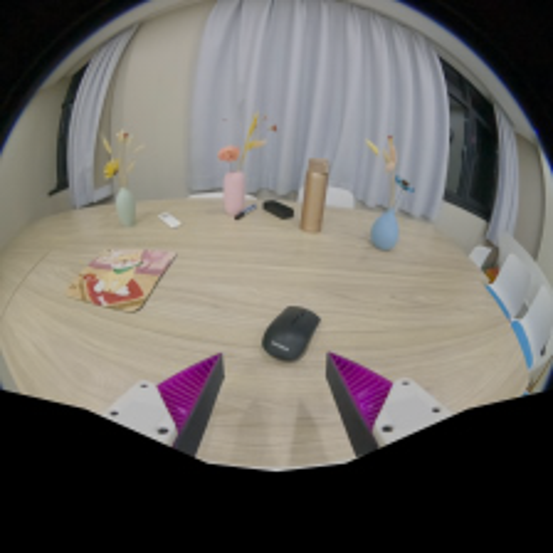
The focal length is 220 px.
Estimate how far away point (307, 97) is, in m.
0.895
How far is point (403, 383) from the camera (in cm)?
9.0
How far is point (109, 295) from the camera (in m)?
0.327
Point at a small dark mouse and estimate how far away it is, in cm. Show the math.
Location: (287, 339)
Edges: (273, 324), (306, 340)
Apparent size = √((306 - 273)² + (340 - 324)²) = 37 px
True size ≈ 5.0 cm
Distance from the camera = focal length · true size / apparent size = 220 · 5.0 / 37 = 29.7 cm
